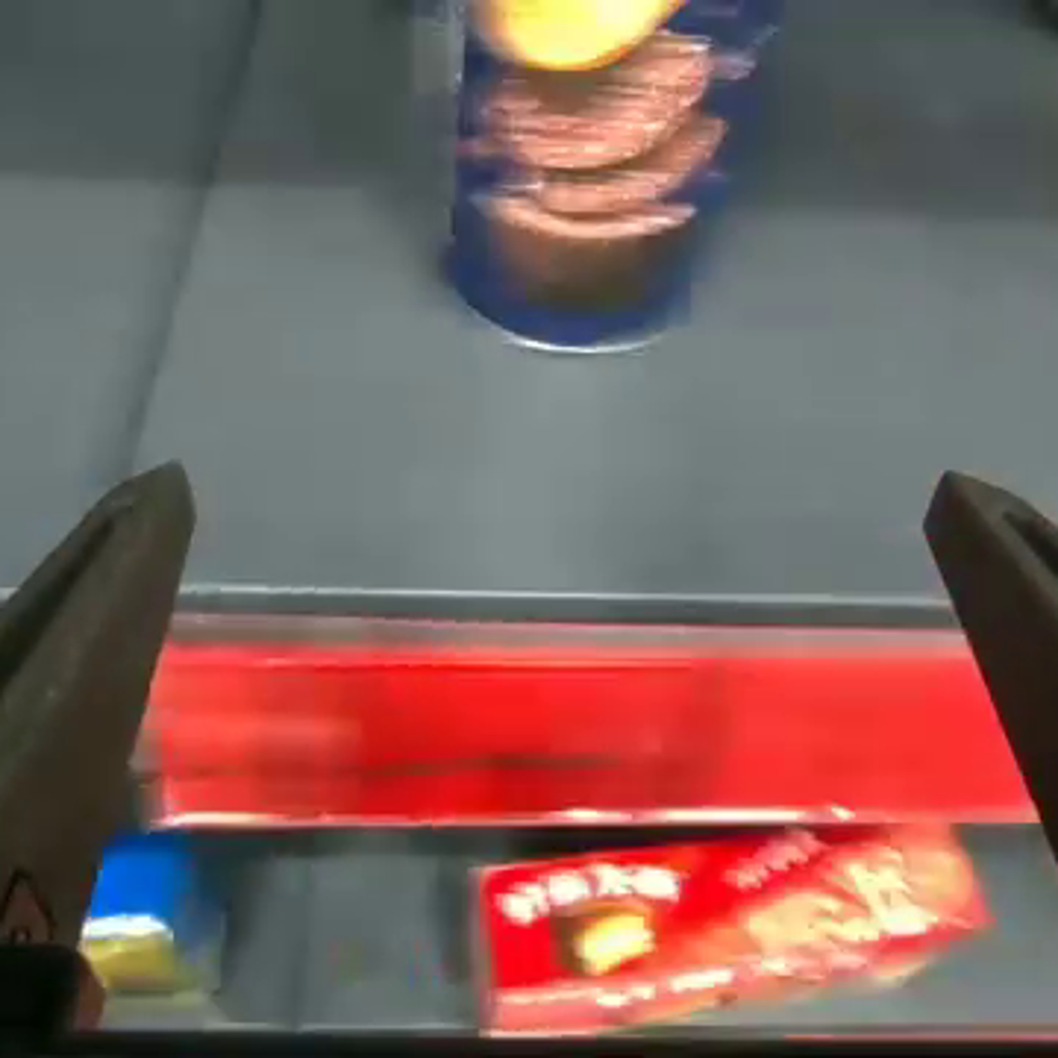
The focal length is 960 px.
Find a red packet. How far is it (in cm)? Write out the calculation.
Pixel: (642, 936)
Opposite edges: (487, 955), (980, 894)
Span in pixels = √((980 − 487)² + (955 − 894)²) = 497 px
True span ≈ 24.4 cm
Distance = focal length × true span ÷ span in pixels = 960 × 24.4 ÷ 497 = 47.1 cm
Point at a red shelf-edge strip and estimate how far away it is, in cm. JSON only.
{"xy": [348, 736], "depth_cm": 18.6}
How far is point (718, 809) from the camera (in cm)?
19.8
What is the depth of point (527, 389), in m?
0.219
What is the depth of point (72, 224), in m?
0.241
